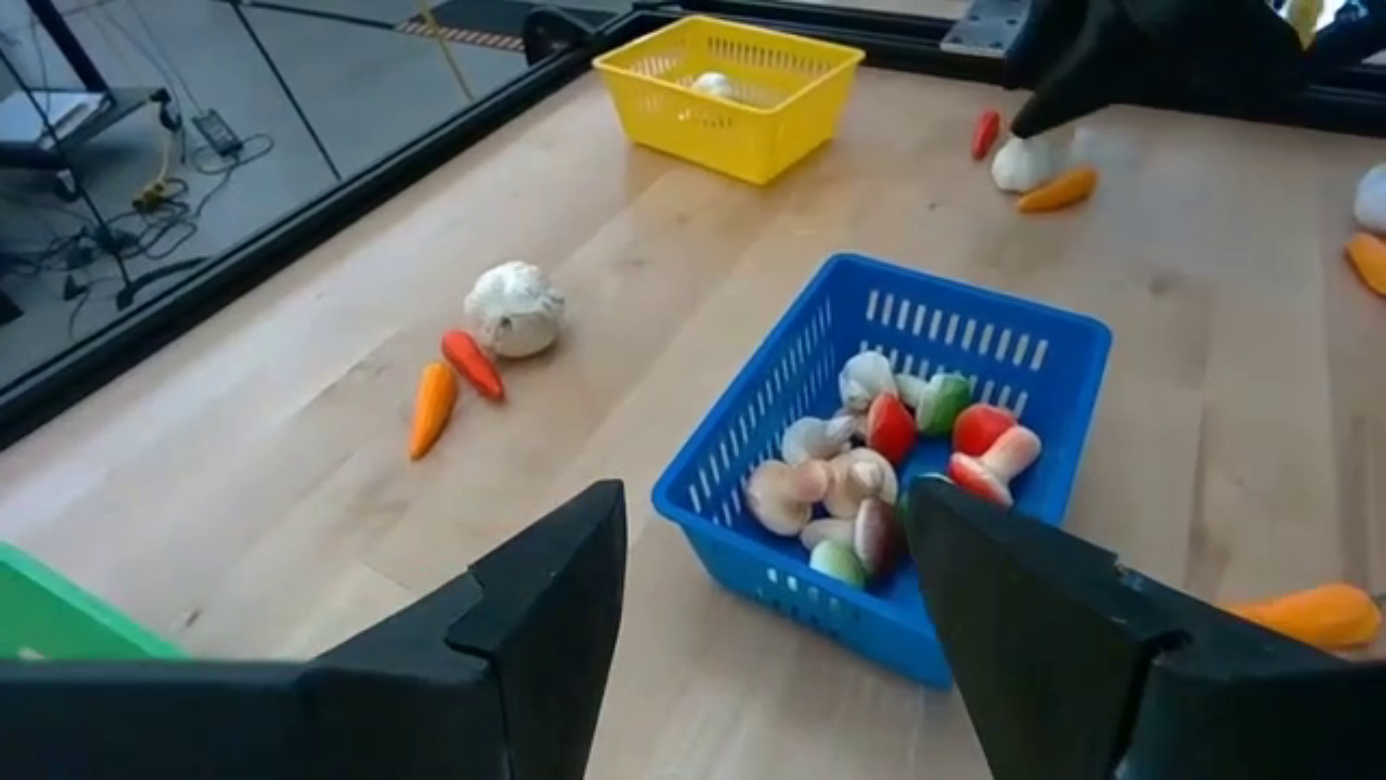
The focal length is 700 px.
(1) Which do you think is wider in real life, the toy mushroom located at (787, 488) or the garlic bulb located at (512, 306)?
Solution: the garlic bulb
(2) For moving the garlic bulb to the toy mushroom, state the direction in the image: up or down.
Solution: down
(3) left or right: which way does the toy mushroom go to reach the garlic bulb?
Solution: left
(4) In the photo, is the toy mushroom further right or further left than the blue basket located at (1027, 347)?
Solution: left
